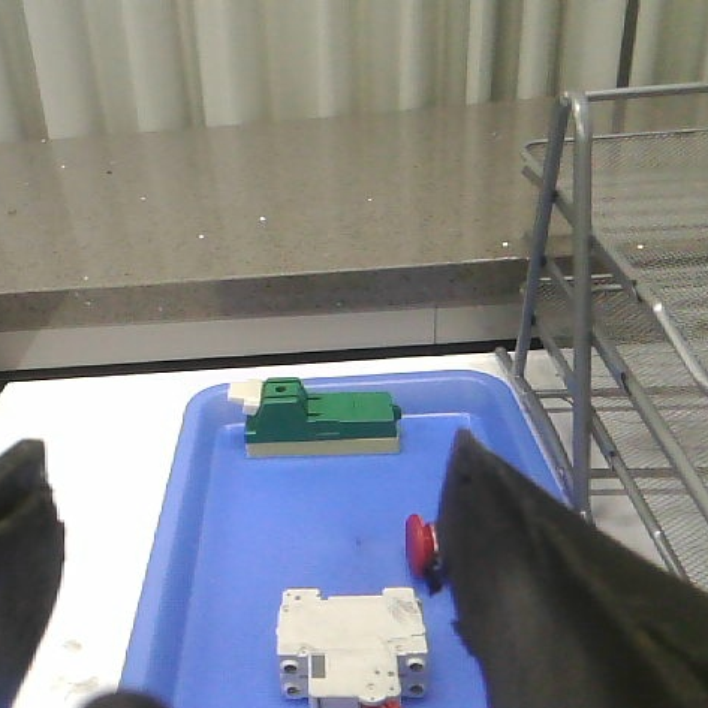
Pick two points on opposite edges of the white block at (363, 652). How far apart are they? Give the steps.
Physical size ≈ 7.6 cm
Opposite edges: (277, 654), (429, 651)
Apparent size = √((429 − 277)² + (654 − 651)²) = 152 px
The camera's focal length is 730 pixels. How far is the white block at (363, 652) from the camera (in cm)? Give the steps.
Distance = focal length × physical size / apparent size = 730 × 7.6 / 152 = 36.5 cm
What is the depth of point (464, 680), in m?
0.394
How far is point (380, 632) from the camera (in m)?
0.382
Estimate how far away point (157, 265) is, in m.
0.711
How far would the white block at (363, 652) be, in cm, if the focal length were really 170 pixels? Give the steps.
Distance = focal length × physical size / apparent size = 170 × 7.6 / 152 = 8.5 cm
